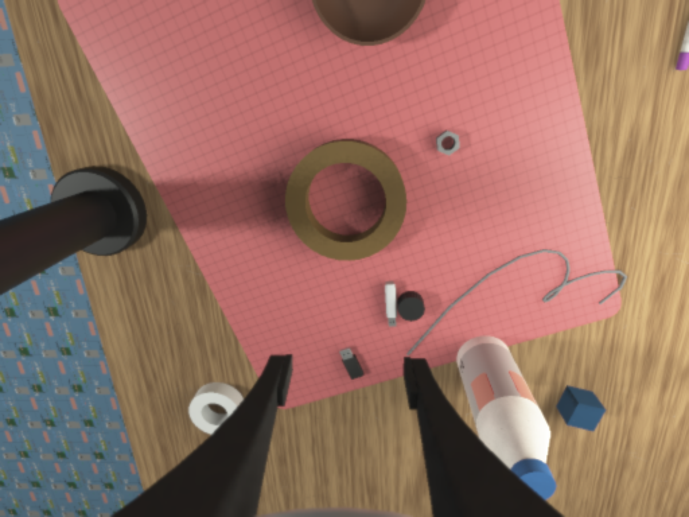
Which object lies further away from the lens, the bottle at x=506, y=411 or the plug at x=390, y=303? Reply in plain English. The plug, it's more distant.
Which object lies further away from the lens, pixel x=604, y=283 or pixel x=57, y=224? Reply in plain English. Pixel x=604, y=283, it's more distant.
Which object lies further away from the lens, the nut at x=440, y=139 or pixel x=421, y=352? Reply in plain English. Pixel x=421, y=352, it's more distant.
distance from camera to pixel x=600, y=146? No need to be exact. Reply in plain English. 40 centimetres or so.
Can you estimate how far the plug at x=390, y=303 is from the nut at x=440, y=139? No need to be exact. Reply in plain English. Roughly 17 centimetres.
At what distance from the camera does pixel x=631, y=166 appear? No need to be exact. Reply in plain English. Roughly 40 centimetres.
